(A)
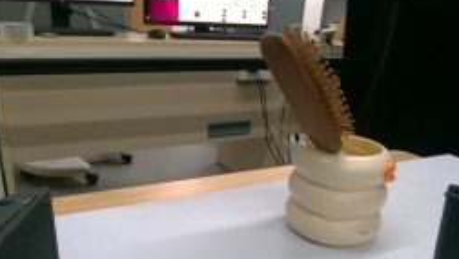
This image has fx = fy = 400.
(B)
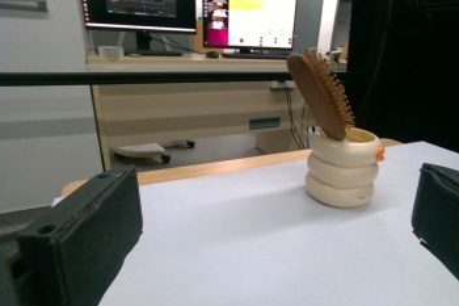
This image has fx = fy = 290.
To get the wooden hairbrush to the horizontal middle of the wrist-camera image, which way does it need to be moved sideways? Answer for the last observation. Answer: left
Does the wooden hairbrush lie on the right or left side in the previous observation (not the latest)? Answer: right
